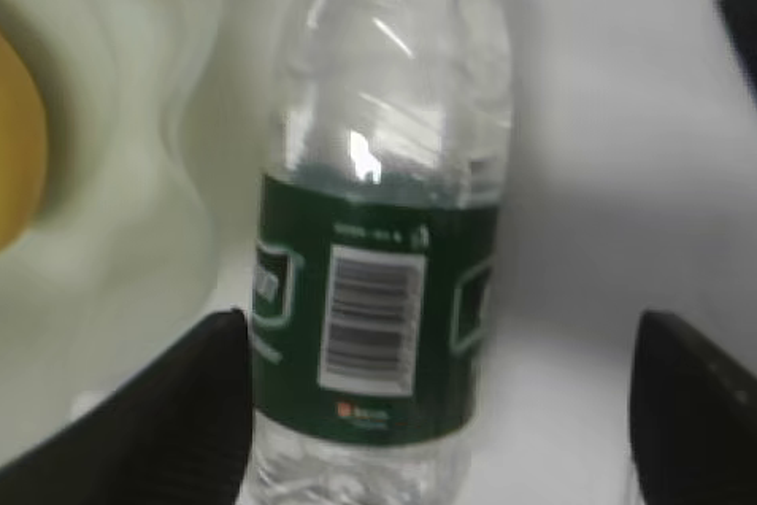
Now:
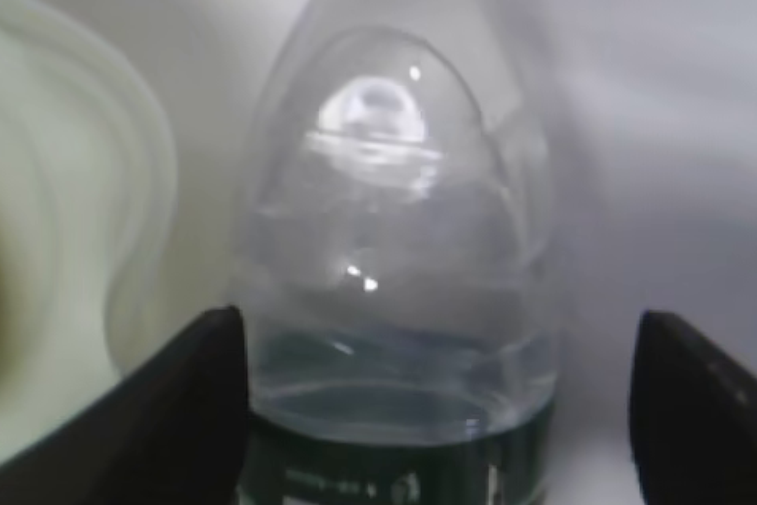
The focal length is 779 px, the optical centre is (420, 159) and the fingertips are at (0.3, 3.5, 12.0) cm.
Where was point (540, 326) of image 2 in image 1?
[492, 146]
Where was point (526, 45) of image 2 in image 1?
out of view
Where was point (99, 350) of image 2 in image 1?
[155, 154]
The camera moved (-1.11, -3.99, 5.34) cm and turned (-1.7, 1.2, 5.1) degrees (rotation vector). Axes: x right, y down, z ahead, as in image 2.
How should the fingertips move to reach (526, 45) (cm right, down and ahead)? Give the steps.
Same point in image 1: out of view, so can't triangulate
Depth by eye: about 16.0 cm
Right of the camera = (x - centre x) * depth / focal length = (526 - 420) * 16.0 / 779 = 2.2 cm
Down from the camera = (y - centre y) * depth / focal length = (45 - 159) * 16.0 / 779 = -2.3 cm
Offset = (right, down, depth) - fingertips = (2.2, -2.3, 16.0) - (0.3, 3.5, 12.0) = (1.9, -5.8, 4.0) cm
Is that point where the fingertips would close? no
